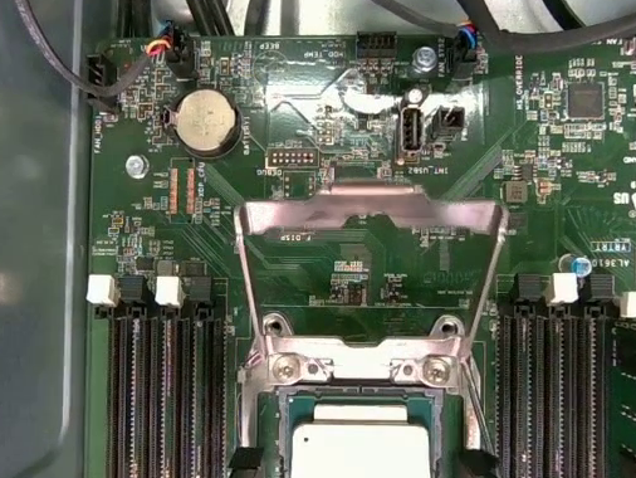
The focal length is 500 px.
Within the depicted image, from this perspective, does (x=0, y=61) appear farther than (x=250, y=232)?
No

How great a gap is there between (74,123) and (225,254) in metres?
0.064

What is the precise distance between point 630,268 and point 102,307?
0.166 m

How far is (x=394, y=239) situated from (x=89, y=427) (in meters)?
0.116

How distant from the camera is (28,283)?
0.139 metres

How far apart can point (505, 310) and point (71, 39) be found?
0.162 metres

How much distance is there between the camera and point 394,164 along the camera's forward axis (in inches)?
6.39

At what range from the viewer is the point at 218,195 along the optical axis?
165 mm

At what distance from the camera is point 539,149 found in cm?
16.0

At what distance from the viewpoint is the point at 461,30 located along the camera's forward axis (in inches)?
5.61

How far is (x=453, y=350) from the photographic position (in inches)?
6.03

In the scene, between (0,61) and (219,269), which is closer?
(0,61)

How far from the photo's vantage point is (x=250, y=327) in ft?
0.529

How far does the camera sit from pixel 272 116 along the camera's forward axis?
0.165 meters

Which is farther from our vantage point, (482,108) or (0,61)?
(482,108)

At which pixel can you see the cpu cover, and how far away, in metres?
(370, 209), 0.162 metres

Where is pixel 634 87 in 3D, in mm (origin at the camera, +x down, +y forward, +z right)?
(-49, 160, 102)

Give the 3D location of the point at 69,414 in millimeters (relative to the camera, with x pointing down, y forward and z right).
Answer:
(56, 156, -79)
